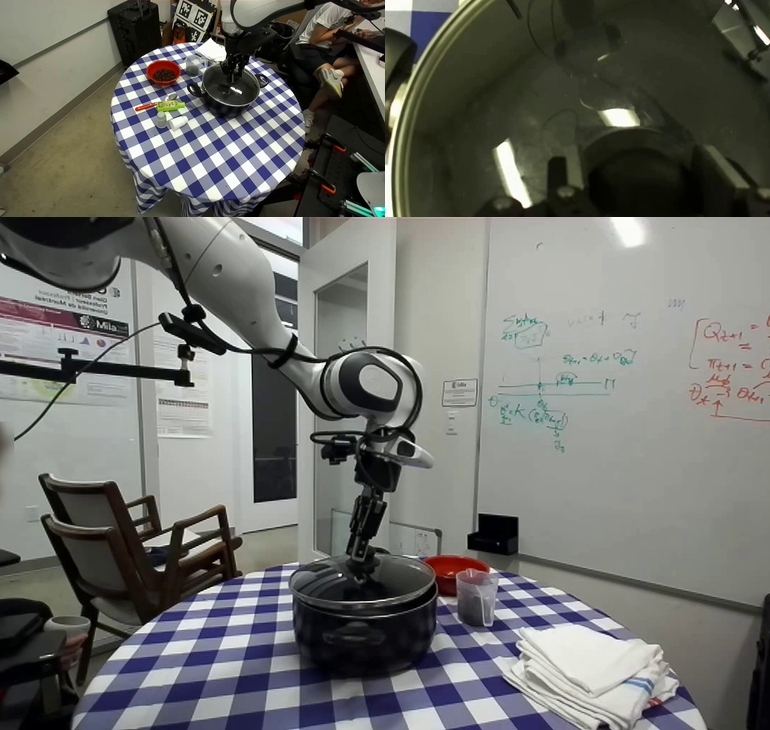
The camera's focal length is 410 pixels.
the lid at column 651, row 57 to the spot at pixel column 386, row 166 dist (metres) = 0.256
range to the lid at column 651, row 57 (metres) = 0.216
sensor-to-spot at pixel column 482, row 34 distance (metres) = 0.221
lens-to-spot at pixel column 726, row 139 distance (metres) = 0.210
distance the spot at pixel column 575, row 147 to the spot at pixel column 726, row 139 (metres) = 0.091
the spot at pixel column 500, row 183 distance from lens (metres) = 0.220
the spot at pixel column 575, row 147 distance from viewpoint (metres) = 0.159
camera depth of the spot at pixel column 386, row 166 (metres) = 0.350
